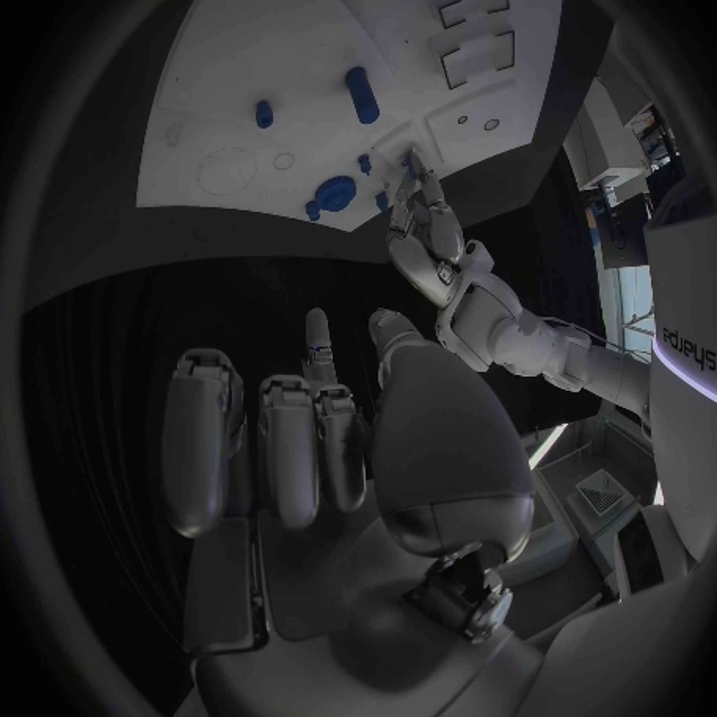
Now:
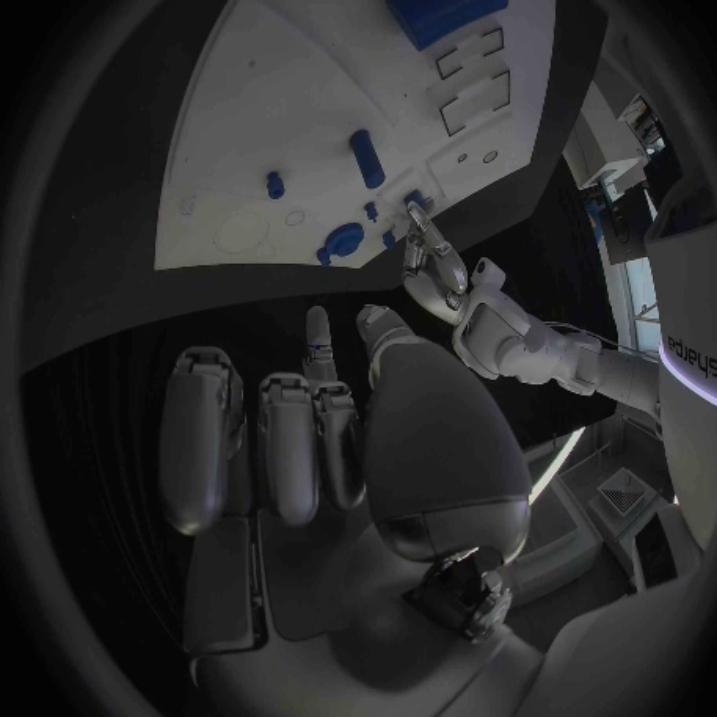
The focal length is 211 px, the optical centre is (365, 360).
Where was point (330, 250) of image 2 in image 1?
[319, 203]
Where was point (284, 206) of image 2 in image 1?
[273, 145]
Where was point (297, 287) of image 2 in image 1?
[284, 245]
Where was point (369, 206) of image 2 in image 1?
[363, 158]
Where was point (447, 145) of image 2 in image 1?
[448, 103]
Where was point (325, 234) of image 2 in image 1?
[315, 185]
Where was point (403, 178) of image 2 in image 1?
[400, 131]
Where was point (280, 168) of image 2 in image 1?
[270, 98]
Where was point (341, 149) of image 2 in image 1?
[336, 85]
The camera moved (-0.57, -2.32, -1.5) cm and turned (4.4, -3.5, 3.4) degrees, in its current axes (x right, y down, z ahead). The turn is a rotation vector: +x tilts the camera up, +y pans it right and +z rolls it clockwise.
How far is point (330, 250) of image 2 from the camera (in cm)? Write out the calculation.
In image 1: (319, 203)
Lens distortion: too large to triangulate
Depth ≈ 29.6 cm
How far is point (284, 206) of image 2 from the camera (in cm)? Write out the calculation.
In image 1: (273, 145)
Lens distortion: too large to triangulate
Depth ≈ 18.8 cm
